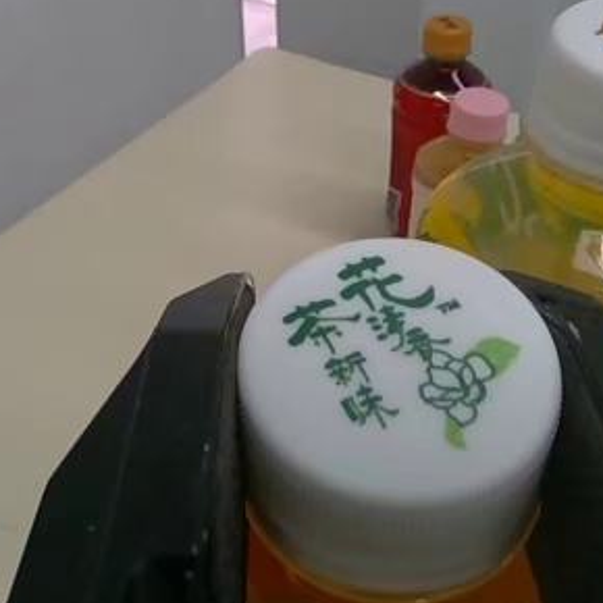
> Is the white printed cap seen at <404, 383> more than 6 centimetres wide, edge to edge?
Nope
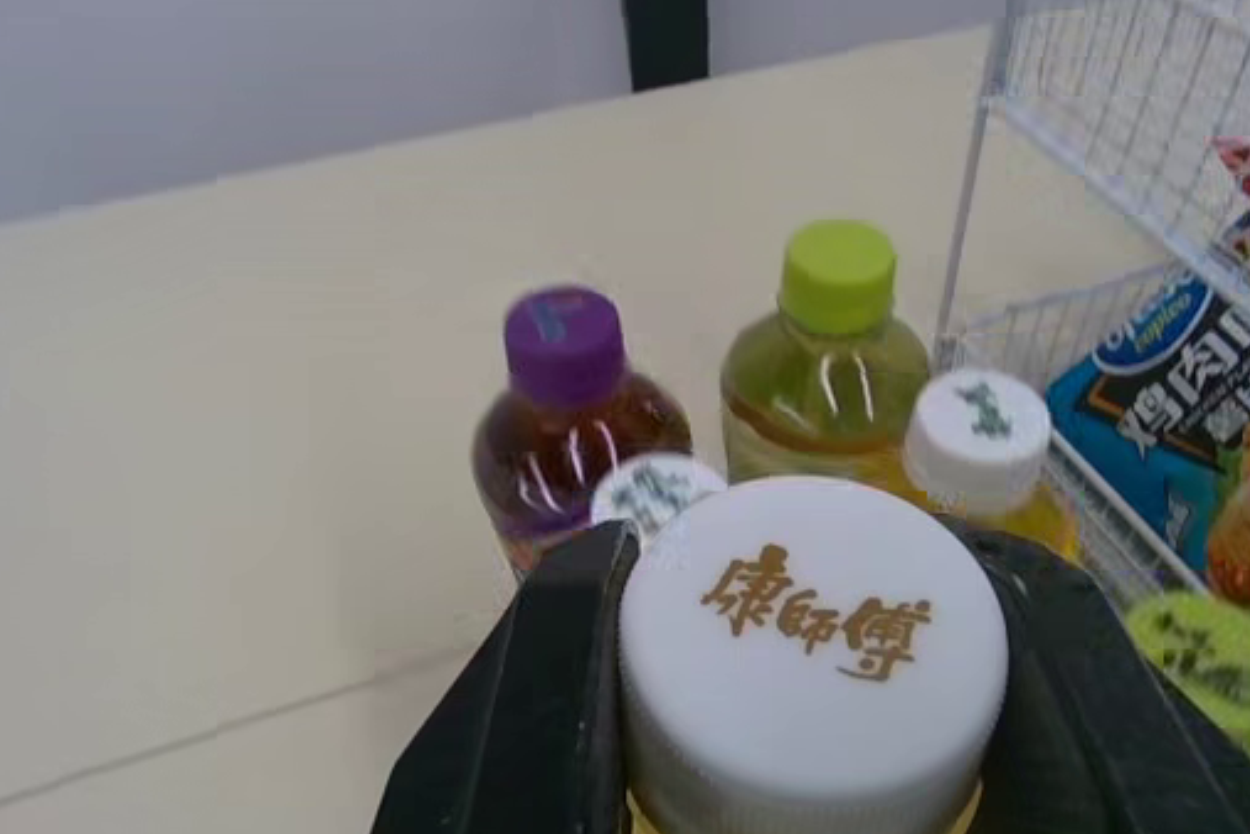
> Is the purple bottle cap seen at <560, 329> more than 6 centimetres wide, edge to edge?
Nope
